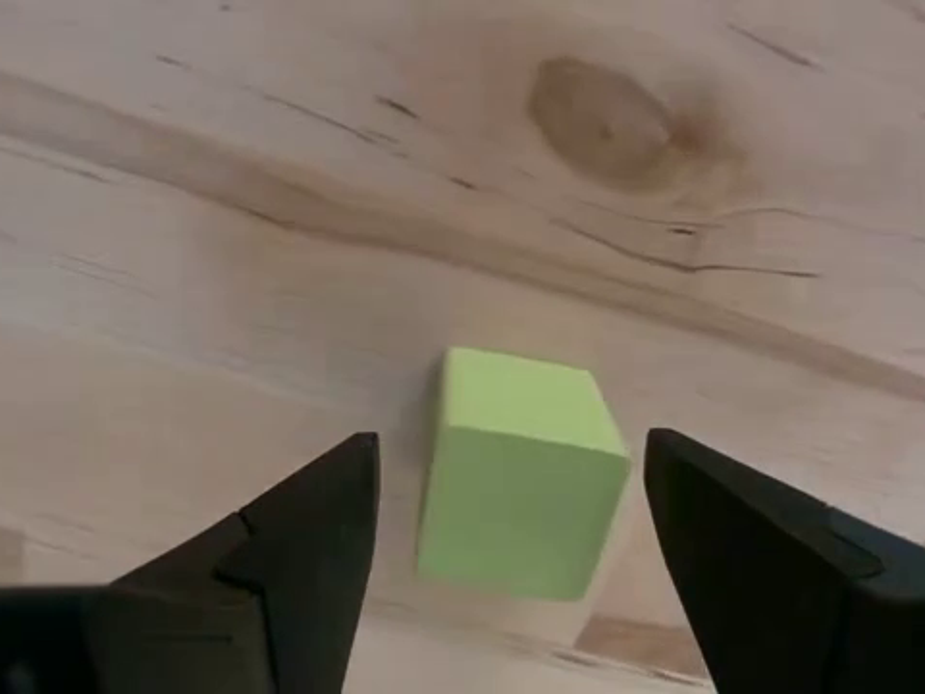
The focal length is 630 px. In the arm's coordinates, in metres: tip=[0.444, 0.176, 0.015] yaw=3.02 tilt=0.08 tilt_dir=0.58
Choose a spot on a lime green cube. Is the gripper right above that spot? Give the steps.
Lime green cube: at (521, 469)
Going straight down, the gripper lands at: (521, 454)
Gap right in the image ≈ -0.001 m
Gap up in the image ≈ 0.007 m, after correcting for the viewing angle (in raw pixels, the point is below the landing spot)
Image right, in the arm's axes = (cos(yaw), sin(yaw)) = (cos(3.02), sin(3.02)) = (-0.993, 0.121)
Image up, in the arm's axes = (-sin(yaw), cos(yaw)) = (-0.121, -0.993)
Move = gap right × image right + gap up × image up = -0.001 × (-0.993, 0.121) + 0.007 × (-0.121, -0.993) = (0.000, -0.007) m
Goal = tip + move = (0.444, 0.176) + (0.000, -0.007) = (0.444, 0.169) m
Length of the move = √(0.000² + (-0.007)²) = 0.007 m
Lined up (within 0.02 m)? 0.007 < 0.02, so yes
